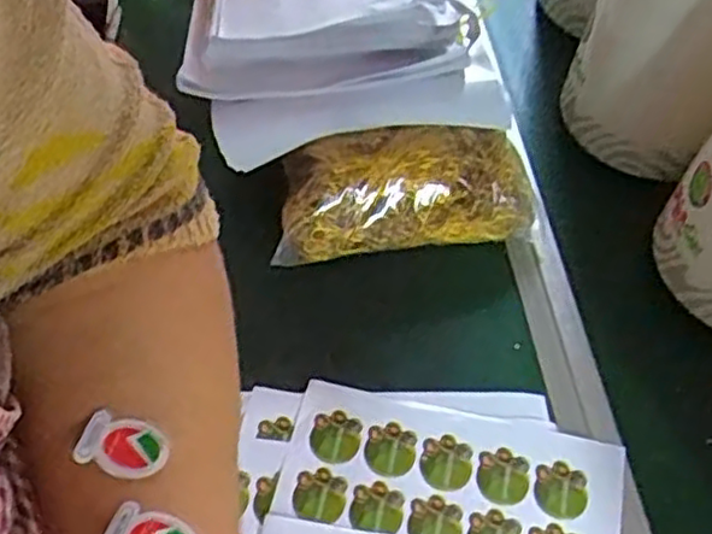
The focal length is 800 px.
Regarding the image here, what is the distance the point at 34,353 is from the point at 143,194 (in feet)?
0.230

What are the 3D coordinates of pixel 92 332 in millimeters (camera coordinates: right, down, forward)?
(-95, 23, 287)

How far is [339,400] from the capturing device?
56.5 centimetres

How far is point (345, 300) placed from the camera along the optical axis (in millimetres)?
612

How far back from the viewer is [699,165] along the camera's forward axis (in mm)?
595

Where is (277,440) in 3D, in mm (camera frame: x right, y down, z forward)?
(-53, 118, 544)

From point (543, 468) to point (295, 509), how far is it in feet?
0.548

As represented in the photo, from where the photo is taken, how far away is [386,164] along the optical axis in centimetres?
58.7

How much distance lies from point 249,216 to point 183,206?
0.299m

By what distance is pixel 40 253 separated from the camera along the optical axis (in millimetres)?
281

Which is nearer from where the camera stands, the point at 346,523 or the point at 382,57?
the point at 346,523

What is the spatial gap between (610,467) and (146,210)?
1.245 ft

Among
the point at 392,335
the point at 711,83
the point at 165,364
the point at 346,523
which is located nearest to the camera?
the point at 165,364

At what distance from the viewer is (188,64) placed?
62.1cm

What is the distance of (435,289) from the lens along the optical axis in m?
0.623

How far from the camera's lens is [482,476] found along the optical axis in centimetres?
53.3

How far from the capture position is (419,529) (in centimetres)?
51.1

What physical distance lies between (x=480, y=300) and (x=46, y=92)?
0.426m

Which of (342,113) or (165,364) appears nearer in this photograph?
(165,364)

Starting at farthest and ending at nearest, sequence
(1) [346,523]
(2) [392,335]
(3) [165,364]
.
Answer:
(2) [392,335]
(1) [346,523]
(3) [165,364]

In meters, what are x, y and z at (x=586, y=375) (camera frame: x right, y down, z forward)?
(0.165, 0.078, 0.578)

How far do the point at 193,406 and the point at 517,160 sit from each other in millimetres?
416

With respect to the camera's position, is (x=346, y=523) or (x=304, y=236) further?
(x=304, y=236)
